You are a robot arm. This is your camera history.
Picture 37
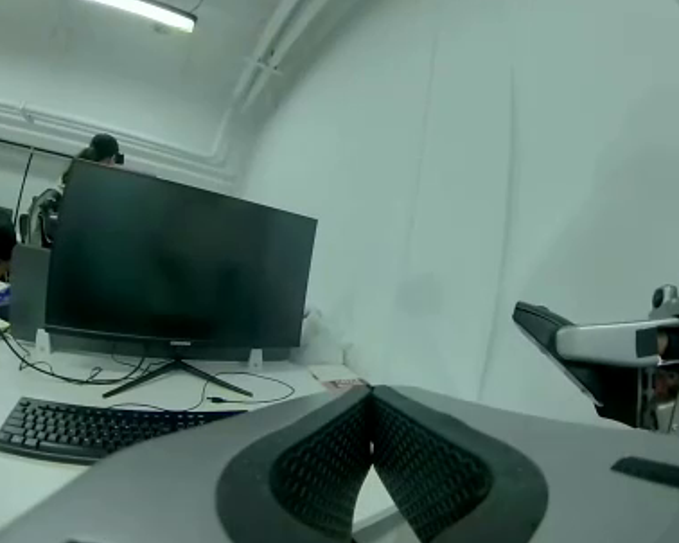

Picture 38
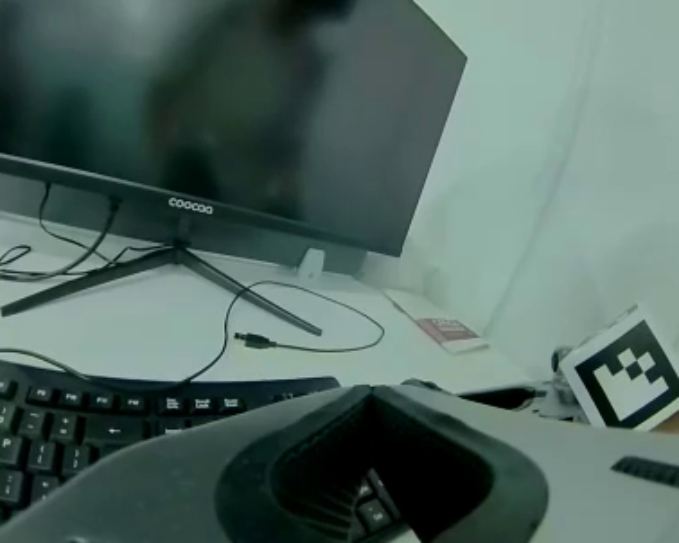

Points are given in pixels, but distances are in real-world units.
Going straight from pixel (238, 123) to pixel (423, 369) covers 37 cm.
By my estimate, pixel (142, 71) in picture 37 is 224 cm from the camera.
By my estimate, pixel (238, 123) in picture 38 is 25 cm from the camera.
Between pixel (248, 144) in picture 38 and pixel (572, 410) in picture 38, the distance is 36 cm.
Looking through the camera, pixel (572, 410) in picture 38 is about 13 cm away.
